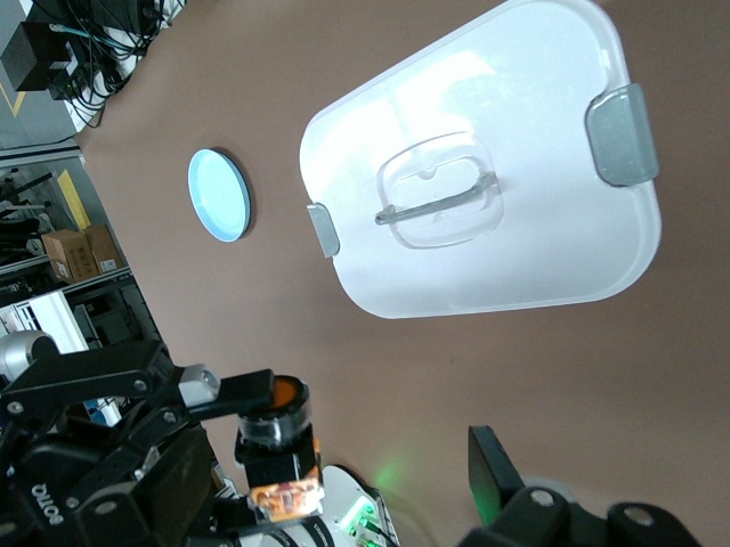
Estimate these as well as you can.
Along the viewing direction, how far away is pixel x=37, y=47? 994 mm
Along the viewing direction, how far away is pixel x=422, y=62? 375 mm
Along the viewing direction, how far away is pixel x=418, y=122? 400 mm
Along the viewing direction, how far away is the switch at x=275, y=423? 345 mm
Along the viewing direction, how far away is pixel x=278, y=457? 351 mm
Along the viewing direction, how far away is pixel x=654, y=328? 469 mm
